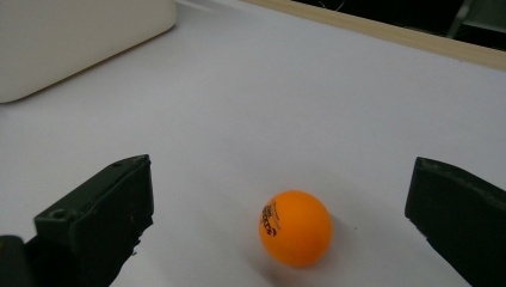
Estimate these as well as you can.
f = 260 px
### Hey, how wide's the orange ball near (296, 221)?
Probably around 3.7 cm.

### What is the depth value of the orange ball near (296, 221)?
About 12.8 cm.

